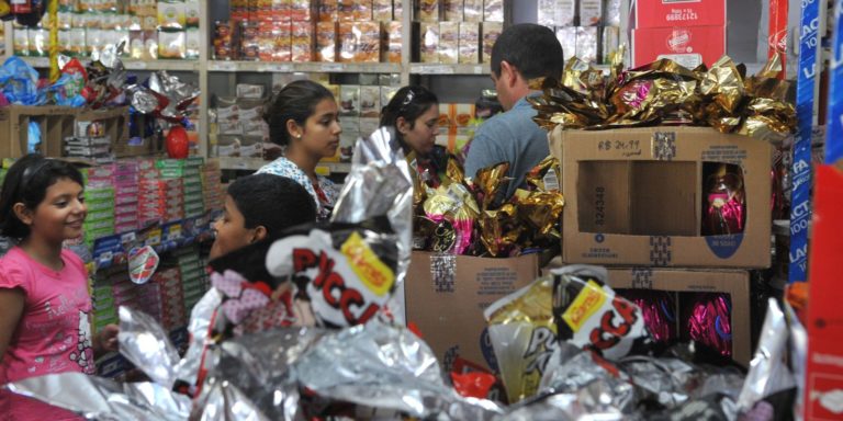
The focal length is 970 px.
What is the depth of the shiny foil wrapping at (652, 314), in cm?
199.7
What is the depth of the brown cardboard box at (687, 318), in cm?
188.5
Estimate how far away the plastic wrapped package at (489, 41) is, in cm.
497.3
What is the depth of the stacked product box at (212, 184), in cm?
486.7
